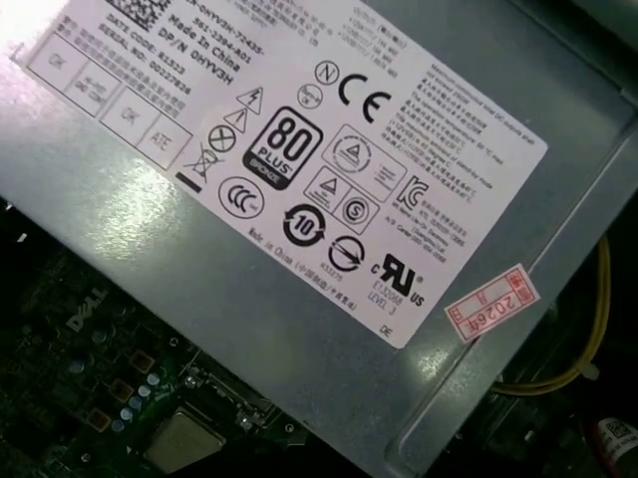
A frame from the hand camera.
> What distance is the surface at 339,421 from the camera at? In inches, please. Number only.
2.6
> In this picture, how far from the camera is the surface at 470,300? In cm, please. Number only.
6.5
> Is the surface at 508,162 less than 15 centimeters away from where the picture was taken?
yep
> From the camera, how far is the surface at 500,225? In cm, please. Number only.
6.6
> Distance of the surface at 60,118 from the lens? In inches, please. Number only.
2.5
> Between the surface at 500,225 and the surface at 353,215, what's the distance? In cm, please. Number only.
2.5
